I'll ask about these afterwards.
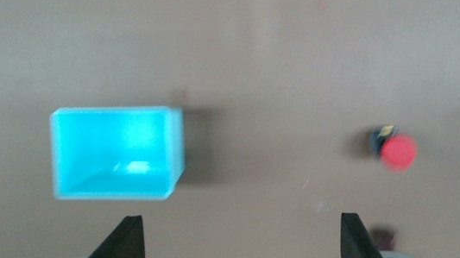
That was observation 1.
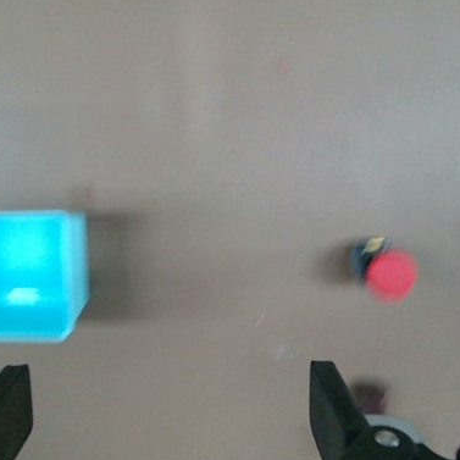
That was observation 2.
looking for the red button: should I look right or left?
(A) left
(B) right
(B) right
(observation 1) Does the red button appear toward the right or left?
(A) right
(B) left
(A) right
